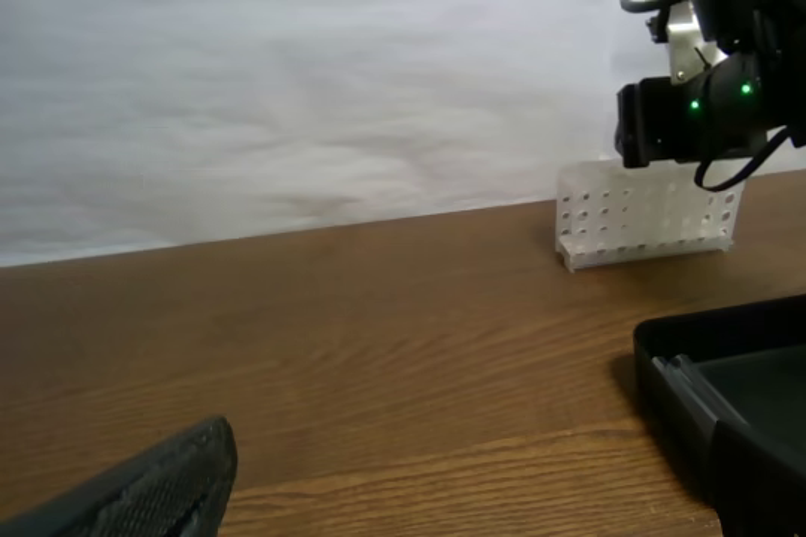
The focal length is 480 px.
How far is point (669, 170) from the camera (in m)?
0.459
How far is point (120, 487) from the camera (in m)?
0.068
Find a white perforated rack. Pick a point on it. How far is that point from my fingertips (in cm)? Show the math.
Where the fingertips would meet: at (469, 448), depth ≈ 9.7 cm
White perforated rack: at (635, 214), depth ≈ 47.6 cm
Ahead = object depth − fingertip depth = 47.6 − 9.7 = 37.9 cm
Right of the fingertips ≈ 16.3 cm
Down from the fingertips ≈ -9.1 cm
Straight-line distance = √(ahead² + right² + down²) = √(37.9² + 16.3² + (-9.1)²) = 42.2 cm
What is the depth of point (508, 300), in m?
0.452
